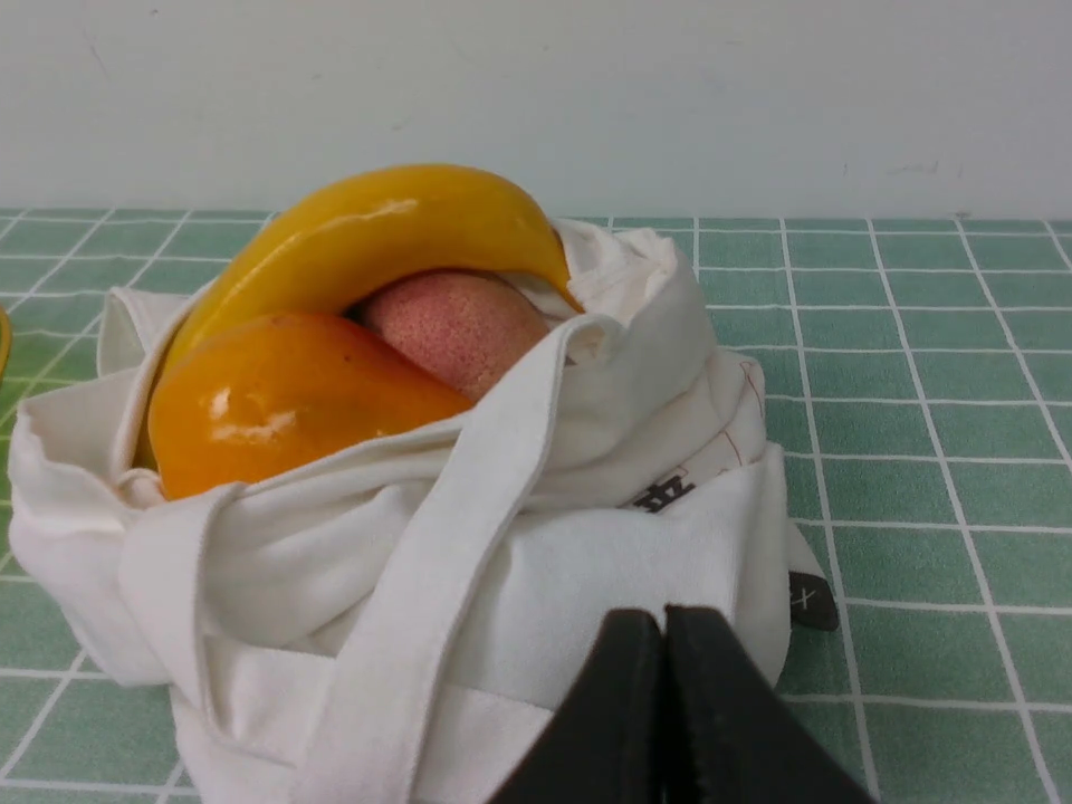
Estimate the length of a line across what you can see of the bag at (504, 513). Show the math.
True size: about 21.4 cm
Opposite edges: (40, 586), (783, 470)
Size in pixels = sqrt((783 - 40)^2 + (586 - 470)^2) = 752 px
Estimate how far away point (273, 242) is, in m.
0.333
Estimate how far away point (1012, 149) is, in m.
0.541
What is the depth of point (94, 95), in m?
0.551
